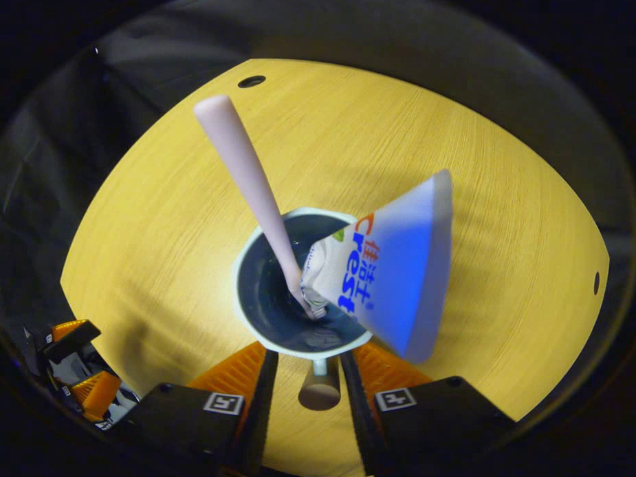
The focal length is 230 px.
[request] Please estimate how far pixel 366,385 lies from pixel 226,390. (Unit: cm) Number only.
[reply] 6.2
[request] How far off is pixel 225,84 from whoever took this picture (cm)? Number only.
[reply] 36.2
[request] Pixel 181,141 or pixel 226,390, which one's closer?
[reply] pixel 226,390
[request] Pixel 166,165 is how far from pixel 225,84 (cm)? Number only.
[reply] 27.6
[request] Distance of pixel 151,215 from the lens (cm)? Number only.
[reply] 28.1
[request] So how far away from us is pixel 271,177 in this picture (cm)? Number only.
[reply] 28.0
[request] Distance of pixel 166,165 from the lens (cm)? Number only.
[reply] 30.6
